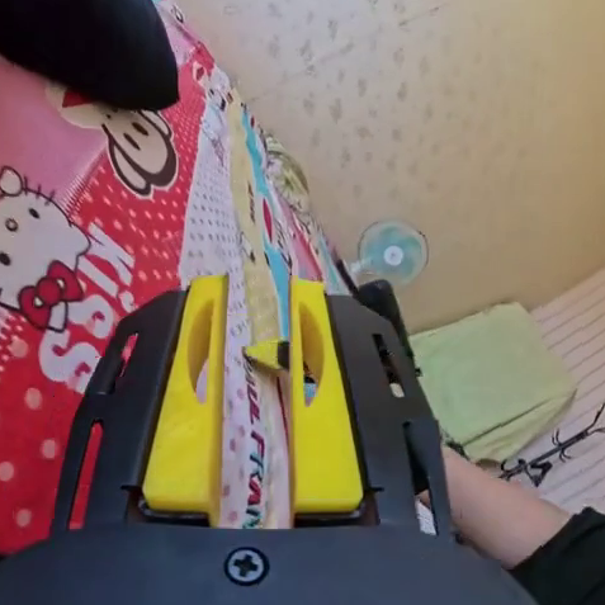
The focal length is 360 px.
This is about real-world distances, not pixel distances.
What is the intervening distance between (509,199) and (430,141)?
65.0cm

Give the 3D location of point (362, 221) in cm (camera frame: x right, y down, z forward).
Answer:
(30.8, -40.8, 177.8)

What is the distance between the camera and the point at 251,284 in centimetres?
43.7

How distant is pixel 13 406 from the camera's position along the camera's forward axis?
0.10 metres

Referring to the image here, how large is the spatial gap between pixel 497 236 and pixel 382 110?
3.492 feet

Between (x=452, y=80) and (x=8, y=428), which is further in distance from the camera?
(x=452, y=80)

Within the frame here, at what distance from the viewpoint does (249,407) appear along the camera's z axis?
26.7 cm

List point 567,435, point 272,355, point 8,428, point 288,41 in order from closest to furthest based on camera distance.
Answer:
point 8,428, point 272,355, point 288,41, point 567,435

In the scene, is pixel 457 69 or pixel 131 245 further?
pixel 457 69

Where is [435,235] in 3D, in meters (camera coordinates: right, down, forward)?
(0.745, -0.364, 1.897)

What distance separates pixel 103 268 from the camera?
0.18 metres

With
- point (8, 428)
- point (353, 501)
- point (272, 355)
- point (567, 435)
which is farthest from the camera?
point (567, 435)

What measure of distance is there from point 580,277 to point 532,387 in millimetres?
1109

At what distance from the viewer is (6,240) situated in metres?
0.12

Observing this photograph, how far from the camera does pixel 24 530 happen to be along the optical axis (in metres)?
0.09

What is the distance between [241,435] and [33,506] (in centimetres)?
15.4

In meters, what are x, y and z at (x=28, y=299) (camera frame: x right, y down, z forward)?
(-0.117, 0.000, 0.124)

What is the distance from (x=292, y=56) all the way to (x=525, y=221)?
163.2cm

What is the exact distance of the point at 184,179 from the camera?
14.90 inches

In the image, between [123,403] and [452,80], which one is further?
[452,80]

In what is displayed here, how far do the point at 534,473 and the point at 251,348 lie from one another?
228.0 cm

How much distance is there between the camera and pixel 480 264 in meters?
2.08

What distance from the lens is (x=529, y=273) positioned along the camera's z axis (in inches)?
86.31
